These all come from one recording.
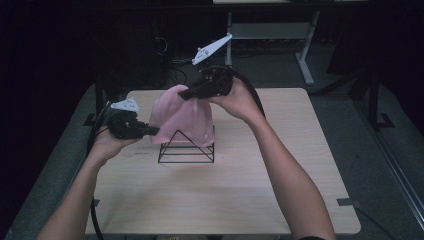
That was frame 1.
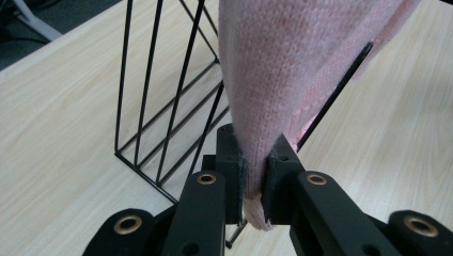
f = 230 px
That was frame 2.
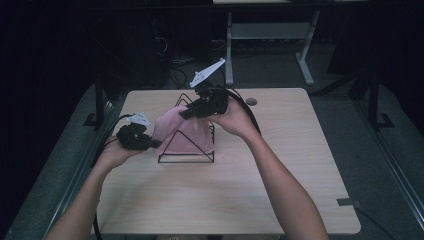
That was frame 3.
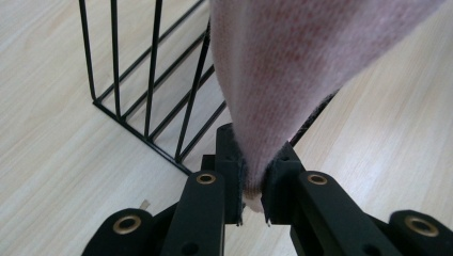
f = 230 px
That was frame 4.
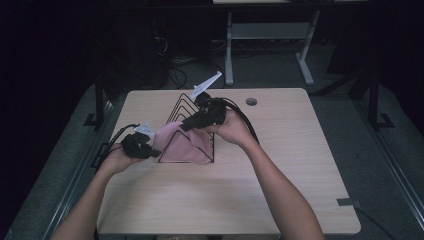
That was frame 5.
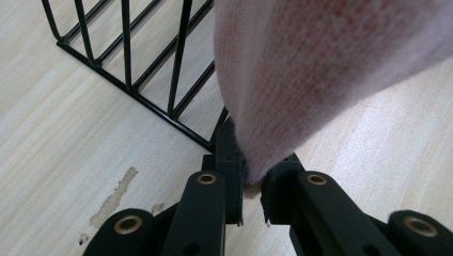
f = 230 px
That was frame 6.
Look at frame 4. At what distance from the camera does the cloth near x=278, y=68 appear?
~61mm

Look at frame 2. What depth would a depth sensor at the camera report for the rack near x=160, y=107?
~305mm

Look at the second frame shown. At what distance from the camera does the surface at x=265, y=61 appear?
~64mm

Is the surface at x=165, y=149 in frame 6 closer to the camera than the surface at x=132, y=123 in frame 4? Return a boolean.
true

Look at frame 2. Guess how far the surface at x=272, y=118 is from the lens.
~76mm

